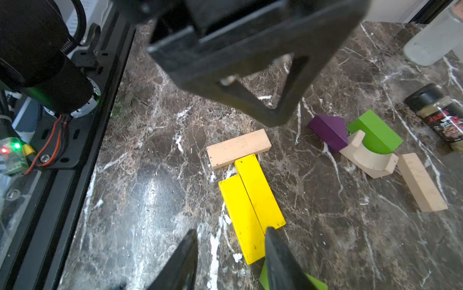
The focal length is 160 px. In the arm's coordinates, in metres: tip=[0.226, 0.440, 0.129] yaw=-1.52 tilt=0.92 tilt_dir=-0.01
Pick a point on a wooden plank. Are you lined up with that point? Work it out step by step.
Wooden plank: pixel (224, 152)
Going straight down, the gripper lands at: (222, 232)
Offset right in the picture ≈ -0.001 m
Offset up in the picture ≈ 0.090 m
Picture right, in the arm's axes = (cos(yaw), sin(yaw)) = (cos(-1.52), sin(-1.52)) = (0.051, -0.999)
Picture up, in the arm's axes = (-sin(yaw), cos(yaw)) = (0.999, 0.051)
Move = offset right × picture right + offset up × picture up = -0.001 × (0.051, -0.999) + 0.090 × (0.999, 0.051) = (0.090, 0.006) m
New position = tip + move = (0.226, 0.440) + (0.090, 0.006) = (0.316, 0.446) m
Distance to move = √(0.090² + 0.006²) = 0.090 m
Lined up (within 0.02 m)? 0.090 ≥ 0.02, so no
